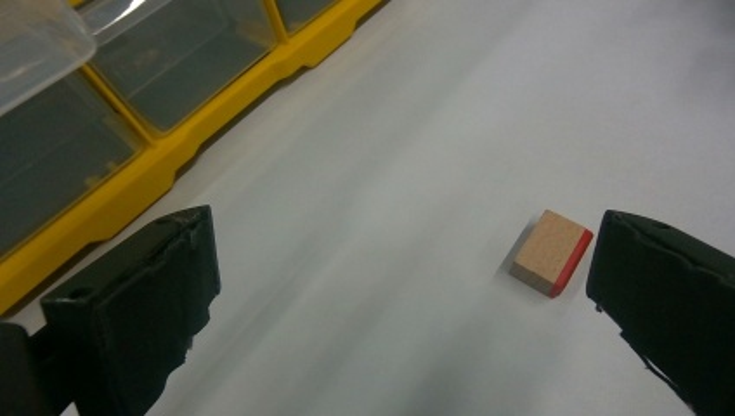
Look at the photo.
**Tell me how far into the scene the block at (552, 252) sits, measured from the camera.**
Its depth is about 6.9 in.

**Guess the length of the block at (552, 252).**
Looks like 1.5 in.

